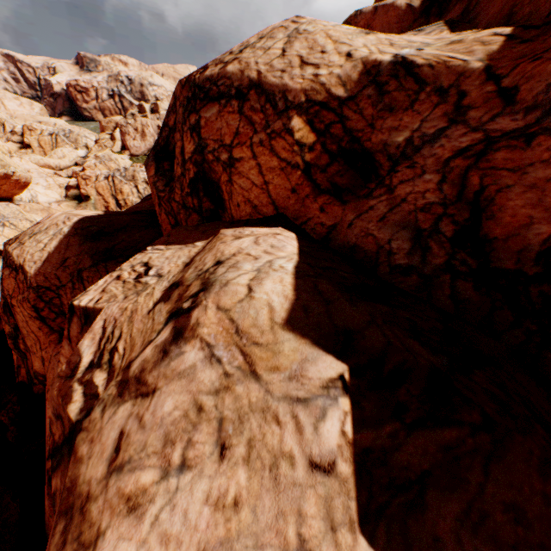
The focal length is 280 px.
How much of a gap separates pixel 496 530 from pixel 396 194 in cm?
679

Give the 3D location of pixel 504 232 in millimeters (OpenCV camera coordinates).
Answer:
(5244, -978, 6320)

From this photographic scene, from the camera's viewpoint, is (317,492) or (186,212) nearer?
(317,492)

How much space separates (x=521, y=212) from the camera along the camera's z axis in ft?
19.6

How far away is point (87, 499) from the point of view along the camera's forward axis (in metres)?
4.09

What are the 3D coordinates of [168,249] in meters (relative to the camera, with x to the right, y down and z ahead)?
(-3.84, -0.94, 9.88)

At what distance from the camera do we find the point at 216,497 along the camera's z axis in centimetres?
368

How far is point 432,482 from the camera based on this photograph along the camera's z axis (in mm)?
3480

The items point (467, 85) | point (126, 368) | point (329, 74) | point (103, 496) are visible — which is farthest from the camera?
point (329, 74)

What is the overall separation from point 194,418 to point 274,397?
1311 millimetres

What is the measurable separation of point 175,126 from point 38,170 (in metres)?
42.5

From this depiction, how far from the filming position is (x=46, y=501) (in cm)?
1212

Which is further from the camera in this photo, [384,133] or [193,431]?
[384,133]

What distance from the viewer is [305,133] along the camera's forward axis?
8352 millimetres

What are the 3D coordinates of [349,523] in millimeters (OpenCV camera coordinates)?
(883, 2979, 3305)

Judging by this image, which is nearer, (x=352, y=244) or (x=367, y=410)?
(x=367, y=410)

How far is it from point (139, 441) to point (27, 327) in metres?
16.6

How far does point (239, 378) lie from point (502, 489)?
3.74 metres

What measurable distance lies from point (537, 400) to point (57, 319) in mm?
19142

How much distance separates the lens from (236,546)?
3344 millimetres

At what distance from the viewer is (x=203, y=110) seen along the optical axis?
32.3 ft

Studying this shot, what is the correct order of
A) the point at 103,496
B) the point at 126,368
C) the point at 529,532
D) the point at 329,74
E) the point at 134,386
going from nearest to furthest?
the point at 529,532, the point at 103,496, the point at 134,386, the point at 126,368, the point at 329,74

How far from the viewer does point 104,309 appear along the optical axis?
738cm
